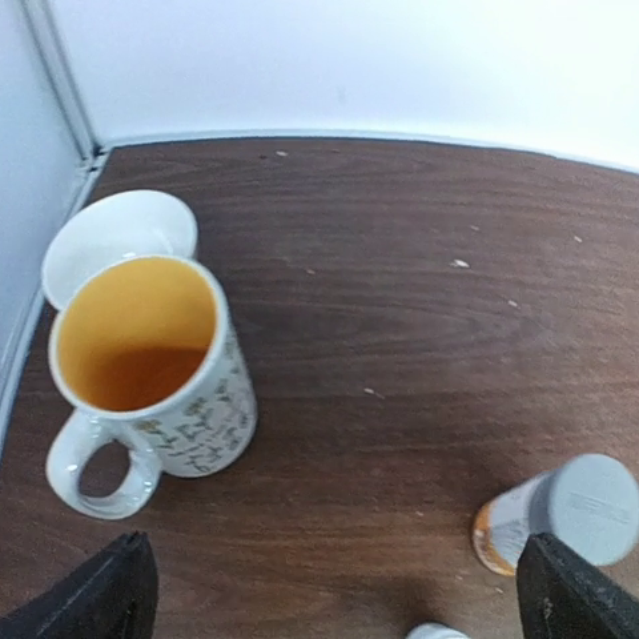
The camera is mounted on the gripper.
The axial distance from the jaws to the orange-lined mug is 17.0 cm.
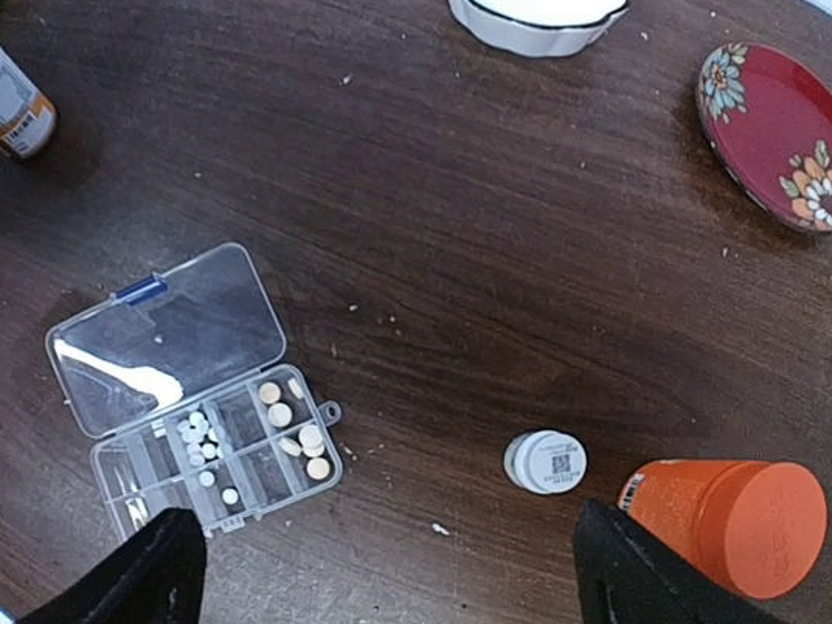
The axial distance from the jaws to the small white bottle located at (544, 460) is 9.0 cm.
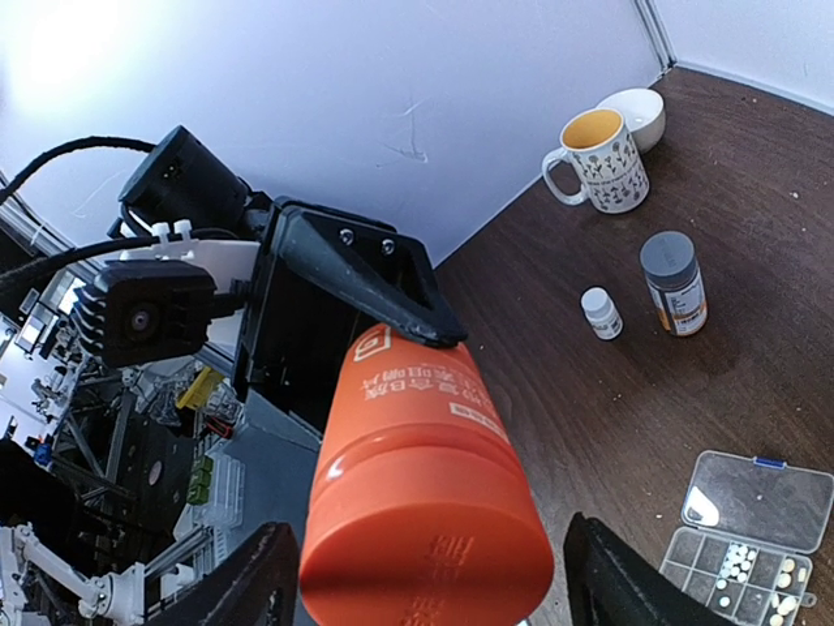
The axial distance from the jaws to the small white bottle located at (597, 305) is 33.1 cm.
